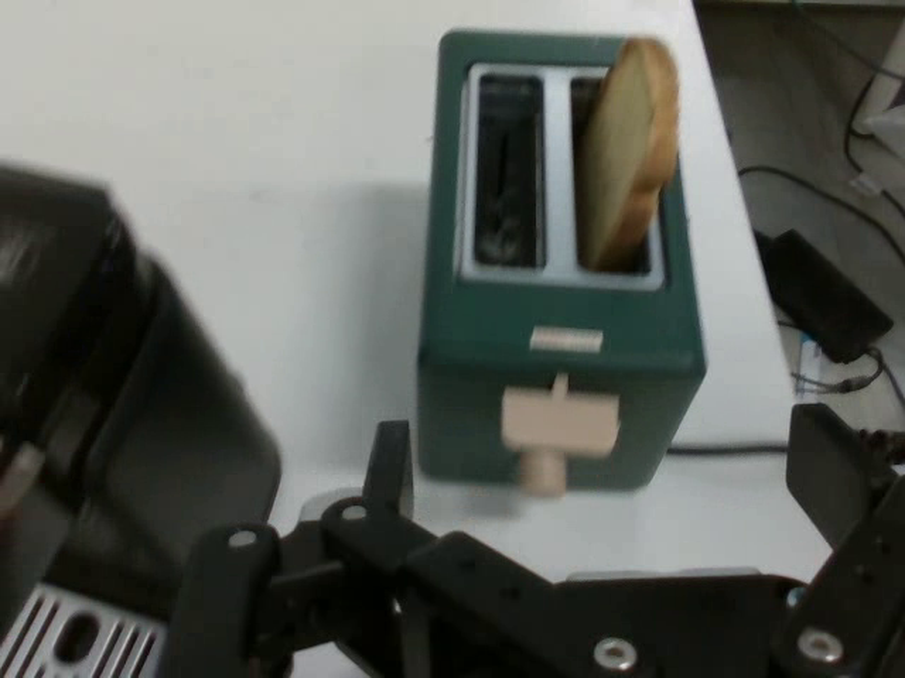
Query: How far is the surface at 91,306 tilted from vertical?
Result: 17°
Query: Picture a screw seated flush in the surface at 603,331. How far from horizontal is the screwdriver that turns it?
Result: 87°
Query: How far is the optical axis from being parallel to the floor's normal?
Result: 32°
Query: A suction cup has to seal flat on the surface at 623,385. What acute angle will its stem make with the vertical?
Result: 90°
